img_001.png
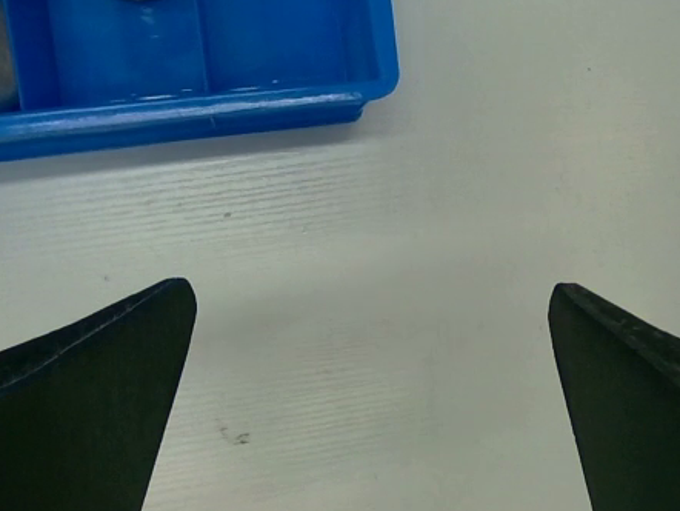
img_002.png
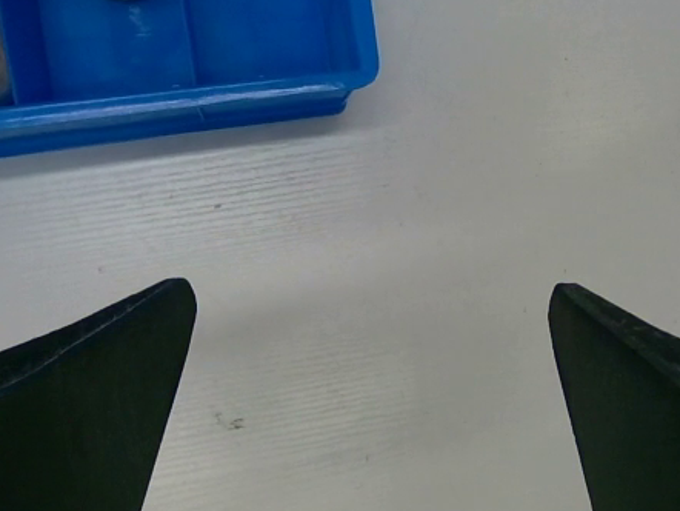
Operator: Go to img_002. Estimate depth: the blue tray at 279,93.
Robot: 28.6 cm.
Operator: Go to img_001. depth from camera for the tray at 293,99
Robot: 27.5 cm.
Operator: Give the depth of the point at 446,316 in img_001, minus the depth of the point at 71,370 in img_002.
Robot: 27.1 cm.
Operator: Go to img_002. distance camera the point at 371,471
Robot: 37.8 cm.
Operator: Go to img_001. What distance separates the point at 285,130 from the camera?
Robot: 35.7 cm.
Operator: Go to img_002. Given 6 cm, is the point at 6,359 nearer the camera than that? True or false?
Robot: False.
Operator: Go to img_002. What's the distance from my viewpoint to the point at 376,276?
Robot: 37.7 cm.
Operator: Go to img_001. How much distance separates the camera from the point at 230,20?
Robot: 35.0 cm.
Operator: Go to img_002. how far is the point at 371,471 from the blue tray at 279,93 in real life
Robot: 23.5 cm.
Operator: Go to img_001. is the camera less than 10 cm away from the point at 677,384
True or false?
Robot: True.
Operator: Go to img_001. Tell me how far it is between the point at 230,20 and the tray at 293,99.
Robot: 10.8 cm.
